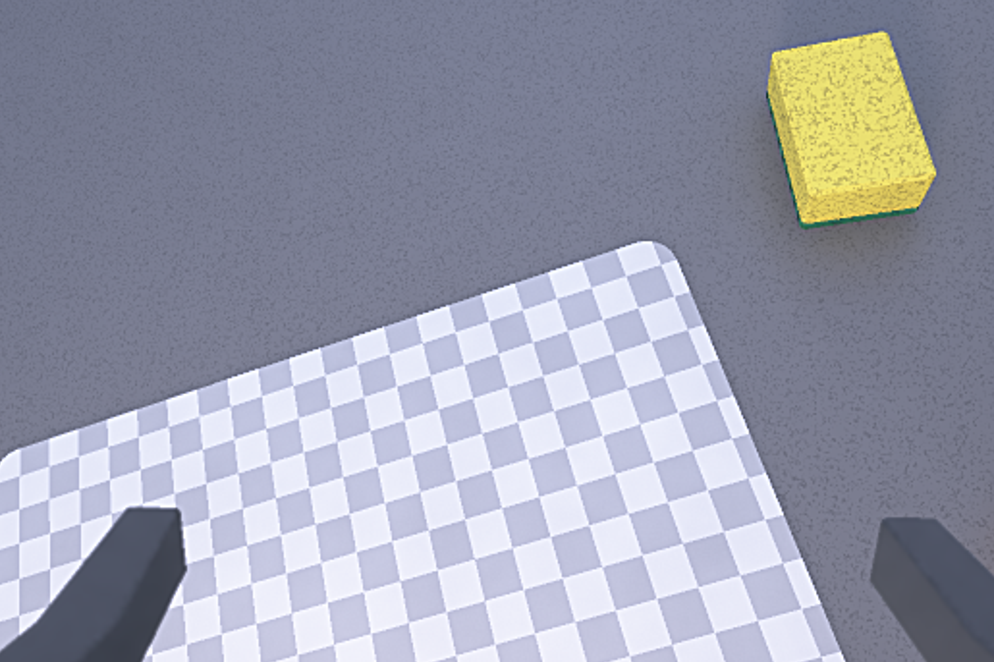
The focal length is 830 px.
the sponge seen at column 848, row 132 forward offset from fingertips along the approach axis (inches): 12
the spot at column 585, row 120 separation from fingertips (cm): 39
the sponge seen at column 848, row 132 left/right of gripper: right
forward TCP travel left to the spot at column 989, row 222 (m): 0.29
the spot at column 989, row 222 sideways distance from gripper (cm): right: 25
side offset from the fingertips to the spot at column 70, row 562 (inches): left: 9
